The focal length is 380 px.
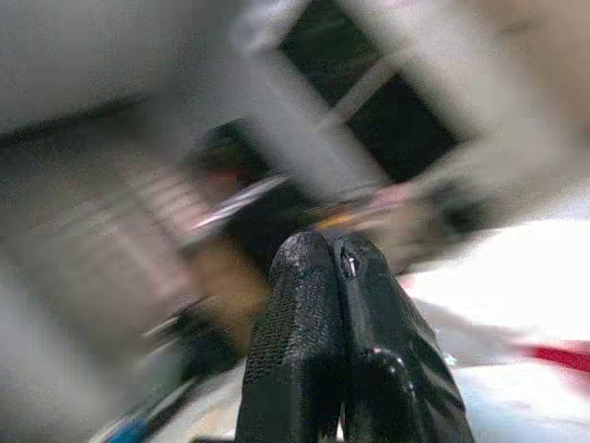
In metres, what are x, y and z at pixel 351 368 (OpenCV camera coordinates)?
(0.009, 0.023, 0.060)

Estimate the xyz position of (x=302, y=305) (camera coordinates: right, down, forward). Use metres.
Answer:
(0.001, 0.014, 0.064)

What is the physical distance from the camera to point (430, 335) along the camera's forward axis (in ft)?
0.206

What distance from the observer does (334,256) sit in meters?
0.079

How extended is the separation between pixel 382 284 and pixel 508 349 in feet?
0.958

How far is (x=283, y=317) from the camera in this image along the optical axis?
2.47 inches

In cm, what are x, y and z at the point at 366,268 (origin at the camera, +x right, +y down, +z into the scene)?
(1.3, 0.9, 7.1)

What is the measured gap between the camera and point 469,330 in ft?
1.172

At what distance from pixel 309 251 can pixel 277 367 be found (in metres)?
0.026

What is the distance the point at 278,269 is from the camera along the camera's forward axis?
0.076 m

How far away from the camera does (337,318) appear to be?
0.064 metres

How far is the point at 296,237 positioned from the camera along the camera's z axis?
8.6 centimetres

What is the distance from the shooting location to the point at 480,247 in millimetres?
403

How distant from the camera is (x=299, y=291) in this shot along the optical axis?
0.217 feet
